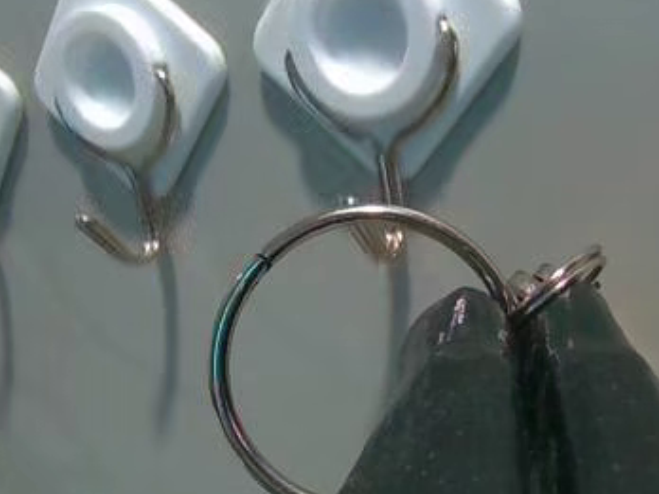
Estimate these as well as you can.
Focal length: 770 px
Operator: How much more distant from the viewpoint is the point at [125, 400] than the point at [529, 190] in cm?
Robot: Around 7.3 centimetres
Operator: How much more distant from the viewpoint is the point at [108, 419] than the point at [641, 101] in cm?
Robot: Around 9.2 centimetres
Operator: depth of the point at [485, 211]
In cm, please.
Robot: Around 13.3 centimetres
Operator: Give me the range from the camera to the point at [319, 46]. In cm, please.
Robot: Around 13.4 centimetres
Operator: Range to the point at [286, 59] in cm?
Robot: Around 13.9 centimetres
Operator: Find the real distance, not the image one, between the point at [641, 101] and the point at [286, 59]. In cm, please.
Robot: Around 6.2 centimetres
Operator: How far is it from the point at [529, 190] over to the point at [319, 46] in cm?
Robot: Around 4.4 centimetres
